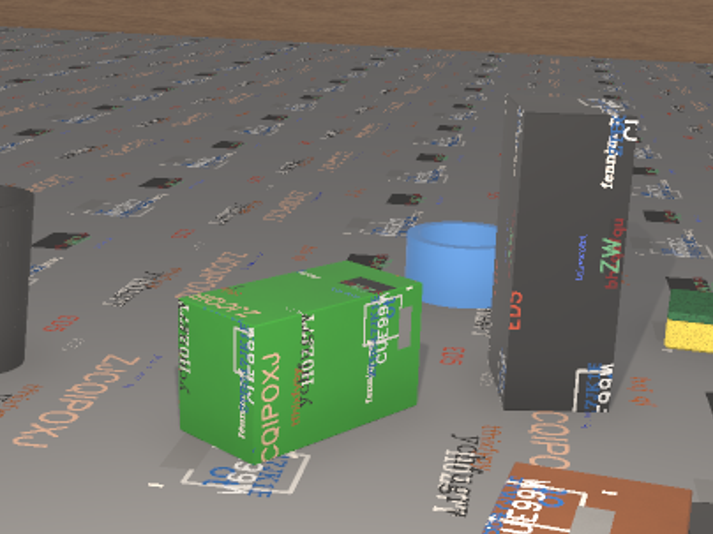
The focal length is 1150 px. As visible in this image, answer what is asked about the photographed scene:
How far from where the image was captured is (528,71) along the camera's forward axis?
2.778 metres

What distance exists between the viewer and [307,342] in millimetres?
620

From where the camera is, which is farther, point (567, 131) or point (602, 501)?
point (567, 131)

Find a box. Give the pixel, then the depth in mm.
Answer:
[297,358], 617 mm

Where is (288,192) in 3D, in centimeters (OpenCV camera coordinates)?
(-7.6, -8.3, 129.9)

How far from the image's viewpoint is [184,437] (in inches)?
25.38

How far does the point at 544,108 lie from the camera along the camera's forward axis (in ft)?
2.188

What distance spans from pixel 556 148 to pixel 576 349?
0.403 feet

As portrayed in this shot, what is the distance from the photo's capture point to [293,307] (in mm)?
623

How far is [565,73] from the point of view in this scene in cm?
277.0

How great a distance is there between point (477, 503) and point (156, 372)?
10.11 inches

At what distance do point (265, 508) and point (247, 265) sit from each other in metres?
0.453

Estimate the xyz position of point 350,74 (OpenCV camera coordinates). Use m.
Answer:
(-0.013, -0.424, 2.546)

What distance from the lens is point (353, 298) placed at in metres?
0.642

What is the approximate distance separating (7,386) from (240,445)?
0.181 metres

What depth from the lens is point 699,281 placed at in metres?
0.995
